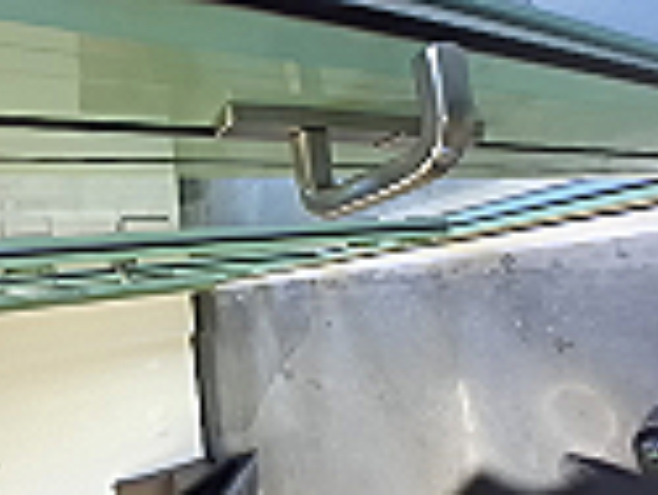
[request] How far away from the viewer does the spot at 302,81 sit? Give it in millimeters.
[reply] about 244 millimeters
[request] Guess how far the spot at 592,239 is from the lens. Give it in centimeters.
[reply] about 119.2 centimeters
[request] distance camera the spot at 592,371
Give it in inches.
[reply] about 47.6 inches
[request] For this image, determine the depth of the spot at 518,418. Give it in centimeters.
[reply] about 142.7 centimeters
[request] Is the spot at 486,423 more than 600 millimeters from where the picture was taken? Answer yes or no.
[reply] yes
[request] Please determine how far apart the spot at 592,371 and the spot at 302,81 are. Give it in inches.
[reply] about 49.4 inches
